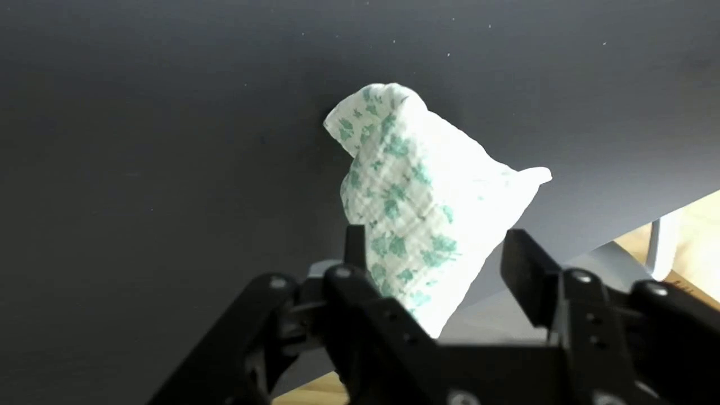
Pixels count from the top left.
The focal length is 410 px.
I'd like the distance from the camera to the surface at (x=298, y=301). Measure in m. 0.117 m
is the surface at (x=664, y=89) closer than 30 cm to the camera No
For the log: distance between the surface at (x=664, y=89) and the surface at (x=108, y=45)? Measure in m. 0.568 m
